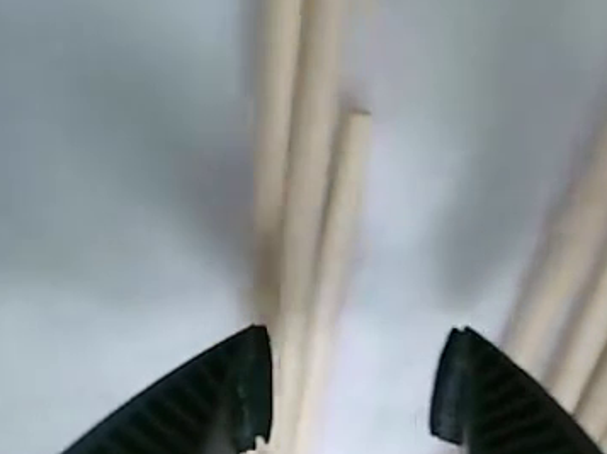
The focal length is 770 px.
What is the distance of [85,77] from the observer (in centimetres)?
12.3

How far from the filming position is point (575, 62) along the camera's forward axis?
0.125 meters

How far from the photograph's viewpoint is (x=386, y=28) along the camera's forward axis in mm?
122

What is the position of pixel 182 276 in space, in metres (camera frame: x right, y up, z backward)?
(-0.021, -0.009, -0.136)

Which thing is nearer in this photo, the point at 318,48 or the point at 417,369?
the point at 318,48

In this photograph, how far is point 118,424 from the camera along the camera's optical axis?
4.15 inches

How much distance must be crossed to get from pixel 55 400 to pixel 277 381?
42 mm

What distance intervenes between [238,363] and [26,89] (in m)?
0.055

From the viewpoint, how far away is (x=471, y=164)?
13.0cm

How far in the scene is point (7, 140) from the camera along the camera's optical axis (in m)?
0.126

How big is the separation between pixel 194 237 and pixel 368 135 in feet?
0.113

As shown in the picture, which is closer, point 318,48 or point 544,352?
point 318,48

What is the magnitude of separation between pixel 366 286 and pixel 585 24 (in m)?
0.056

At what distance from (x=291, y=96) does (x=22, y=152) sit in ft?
0.147

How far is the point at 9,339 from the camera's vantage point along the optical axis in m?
0.140

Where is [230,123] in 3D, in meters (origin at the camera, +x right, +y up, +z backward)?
(-0.012, 0.017, -0.126)

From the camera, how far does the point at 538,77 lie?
12.6 cm

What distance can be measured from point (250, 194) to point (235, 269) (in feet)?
0.047

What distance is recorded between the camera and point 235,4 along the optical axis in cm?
12.0

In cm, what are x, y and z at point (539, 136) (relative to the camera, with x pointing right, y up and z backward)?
(3.9, 1.5, -12.9)
